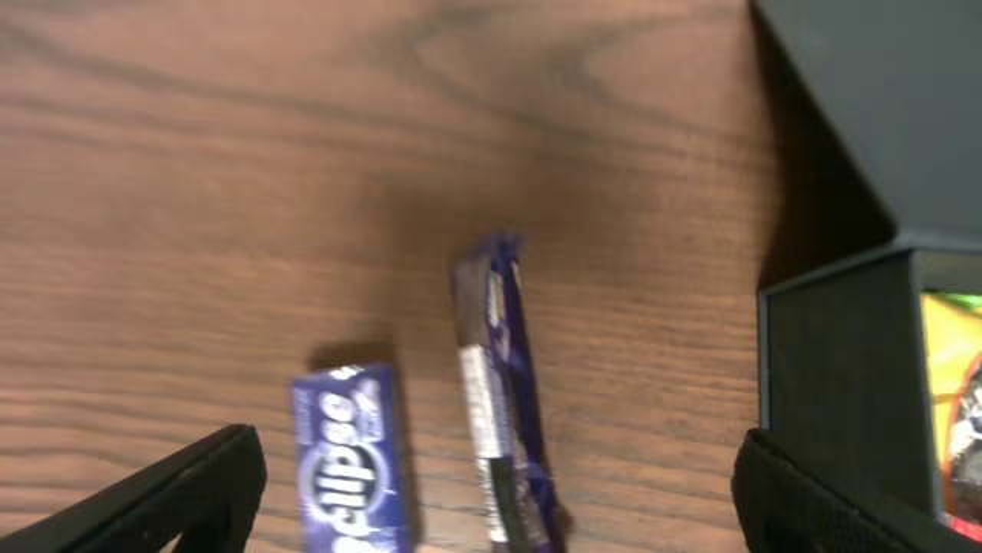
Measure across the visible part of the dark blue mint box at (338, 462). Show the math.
Actual size ≈ 3.7 cm
Edges: (298, 467), (397, 456)
Size in the image = sqrt((397 - 298)^2 + (467 - 456)^2) = 100 px
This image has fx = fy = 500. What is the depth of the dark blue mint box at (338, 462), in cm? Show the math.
Distance from the camera = focal length * actual size / size in the image = 500 * 3.7 / 100 = 18.5 cm
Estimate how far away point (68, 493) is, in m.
0.202
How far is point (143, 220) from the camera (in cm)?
22.7
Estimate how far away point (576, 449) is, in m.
0.211
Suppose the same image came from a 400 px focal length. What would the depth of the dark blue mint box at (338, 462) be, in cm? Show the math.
Distance from the camera = focal length * actual size / size in the image = 400 * 3.7 / 100 = 14.8 cm
